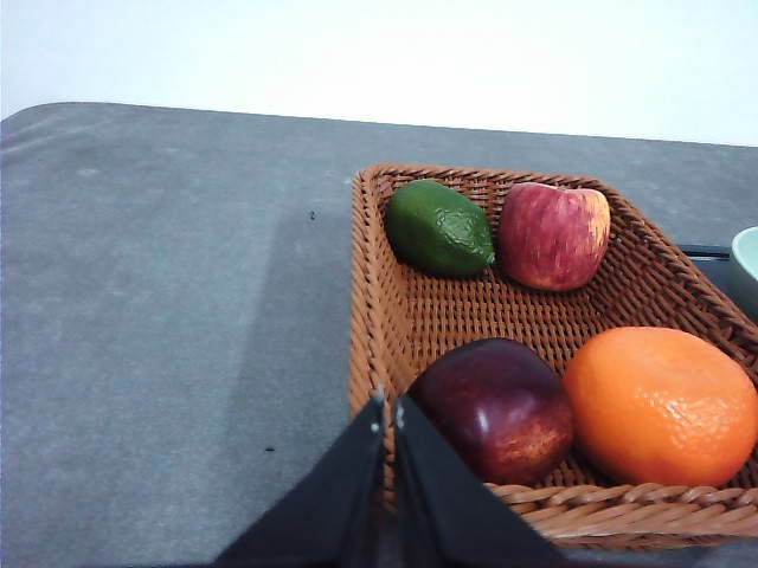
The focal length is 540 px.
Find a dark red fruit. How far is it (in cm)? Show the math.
Position in the image: (498, 410)
Edges: (453, 350), (553, 468)
Size in the image = sqrt((553 - 453)^2 + (468 - 350)^2) = 155 px
True size: about 5.8 cm
Distance from the camera = focal length * true size / size in the image = 540 * 5.8 / 155 = 20.2 cm
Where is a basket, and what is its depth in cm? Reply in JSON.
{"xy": [475, 312], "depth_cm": 34.3}
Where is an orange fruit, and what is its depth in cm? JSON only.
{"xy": [660, 404], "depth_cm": 20.7}
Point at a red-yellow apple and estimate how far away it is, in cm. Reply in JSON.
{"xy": [553, 234], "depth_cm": 33.1}
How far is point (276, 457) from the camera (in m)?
0.252
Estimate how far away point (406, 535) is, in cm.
9.9
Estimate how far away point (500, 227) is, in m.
0.359
